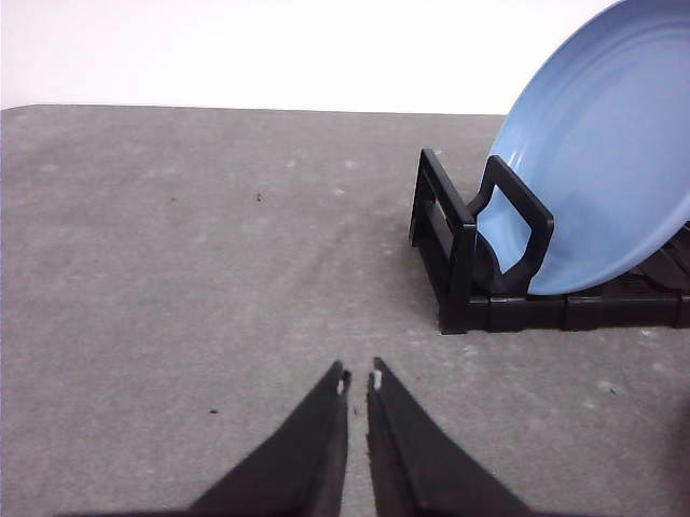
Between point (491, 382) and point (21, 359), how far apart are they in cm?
26.4

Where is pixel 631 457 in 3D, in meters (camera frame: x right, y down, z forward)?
(0.134, 0.098, 0.242)

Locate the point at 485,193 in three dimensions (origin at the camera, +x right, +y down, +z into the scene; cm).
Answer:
(9.7, -4.9, 37.5)

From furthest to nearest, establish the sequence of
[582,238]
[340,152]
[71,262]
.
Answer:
[340,152] > [71,262] > [582,238]

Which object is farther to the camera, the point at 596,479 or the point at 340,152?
the point at 340,152

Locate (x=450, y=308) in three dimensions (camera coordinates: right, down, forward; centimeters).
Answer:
(5.7, 3.2, 30.5)

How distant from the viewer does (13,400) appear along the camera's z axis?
0.25 m

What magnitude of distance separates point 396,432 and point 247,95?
663 millimetres

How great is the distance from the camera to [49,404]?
25.0 centimetres

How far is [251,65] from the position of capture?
0.66 metres

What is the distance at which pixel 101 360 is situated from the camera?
0.28 metres

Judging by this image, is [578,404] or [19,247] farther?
[19,247]

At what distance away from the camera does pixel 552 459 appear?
23.9 centimetres

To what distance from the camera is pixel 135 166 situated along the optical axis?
506mm

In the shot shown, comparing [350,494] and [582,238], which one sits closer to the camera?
[350,494]

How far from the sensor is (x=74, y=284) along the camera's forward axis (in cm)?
33.4

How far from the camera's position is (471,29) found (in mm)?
654

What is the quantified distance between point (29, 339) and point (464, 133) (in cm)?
53.4

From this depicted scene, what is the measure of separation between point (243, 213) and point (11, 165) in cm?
26.0

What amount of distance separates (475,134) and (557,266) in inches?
14.73

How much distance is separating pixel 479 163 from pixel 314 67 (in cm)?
26.9

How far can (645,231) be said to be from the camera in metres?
0.25

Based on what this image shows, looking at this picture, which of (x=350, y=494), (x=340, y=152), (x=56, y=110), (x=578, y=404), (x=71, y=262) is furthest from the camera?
(x=56, y=110)
